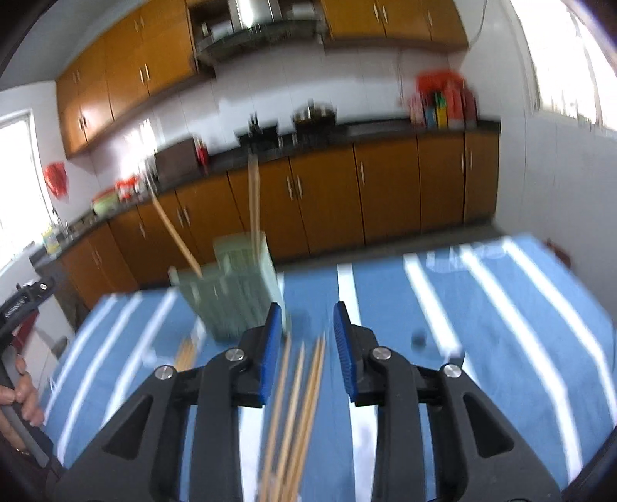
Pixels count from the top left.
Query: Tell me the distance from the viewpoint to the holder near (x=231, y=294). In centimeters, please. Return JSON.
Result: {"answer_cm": 29.0}
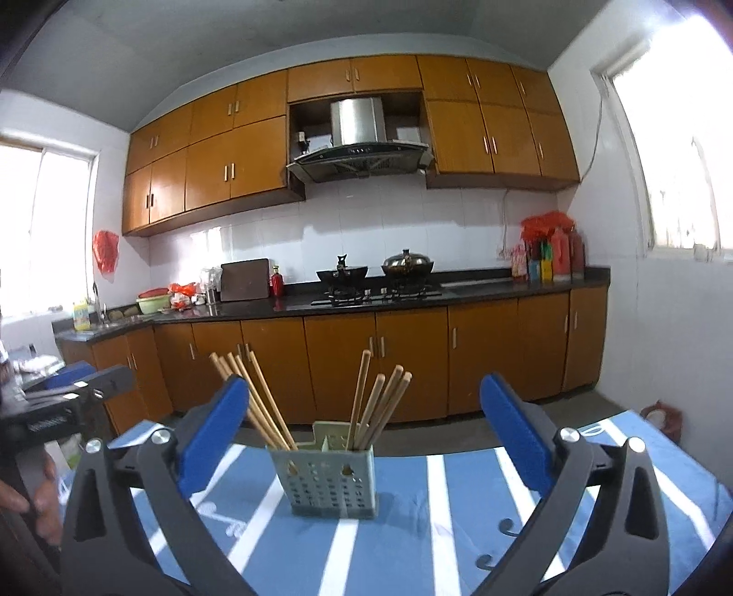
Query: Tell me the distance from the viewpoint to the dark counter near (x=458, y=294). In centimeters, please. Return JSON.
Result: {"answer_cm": 151.6}
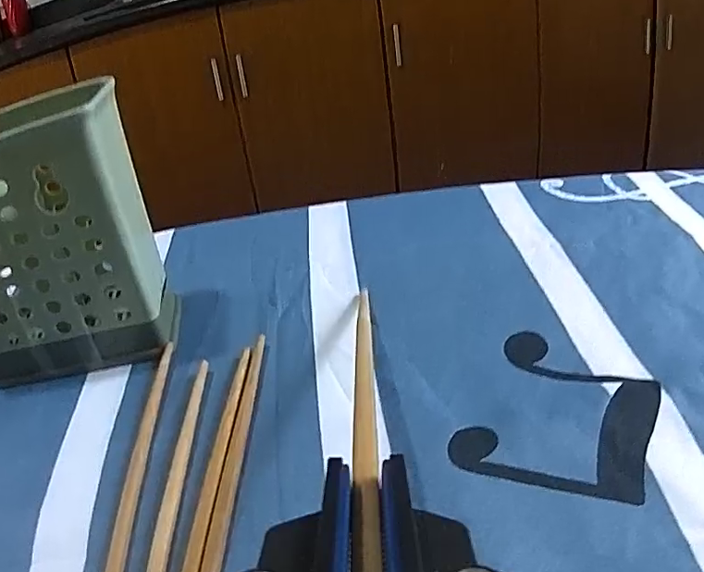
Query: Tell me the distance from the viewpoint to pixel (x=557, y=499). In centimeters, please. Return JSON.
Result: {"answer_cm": 19.9}
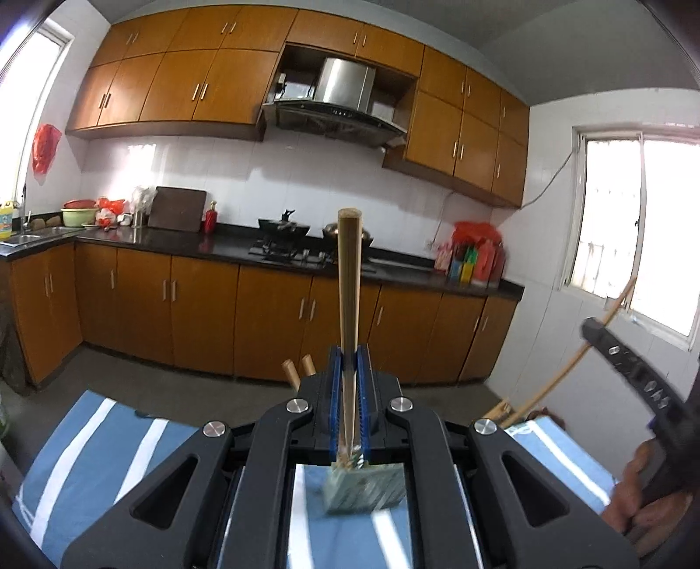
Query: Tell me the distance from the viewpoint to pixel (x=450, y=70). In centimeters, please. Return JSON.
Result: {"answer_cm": 139.5}
